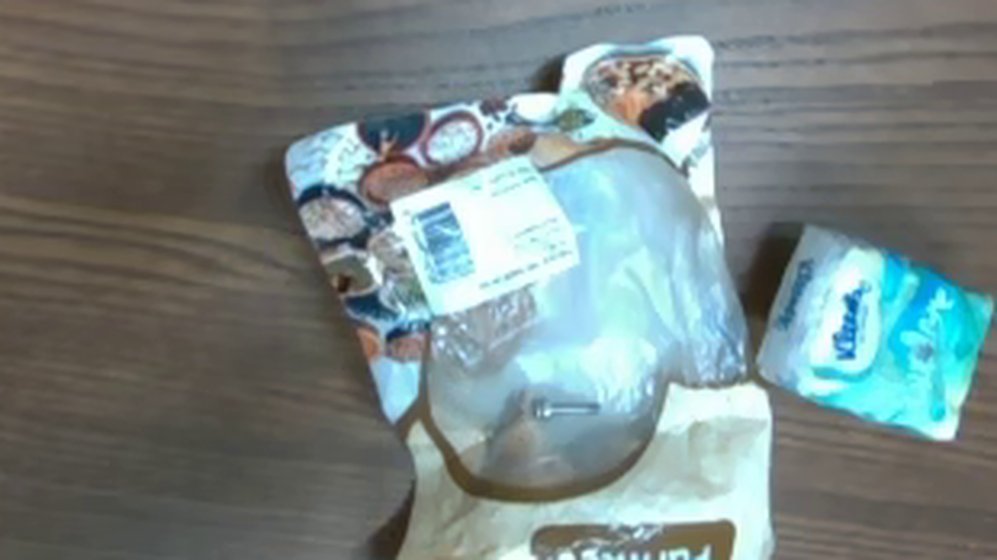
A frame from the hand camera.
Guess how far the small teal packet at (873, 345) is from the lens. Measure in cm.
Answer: 33.2
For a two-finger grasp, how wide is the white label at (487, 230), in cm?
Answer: 4.7
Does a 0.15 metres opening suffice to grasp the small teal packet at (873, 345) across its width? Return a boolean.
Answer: True
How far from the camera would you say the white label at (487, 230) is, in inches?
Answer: 12.5
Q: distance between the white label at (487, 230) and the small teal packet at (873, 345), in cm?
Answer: 13.0
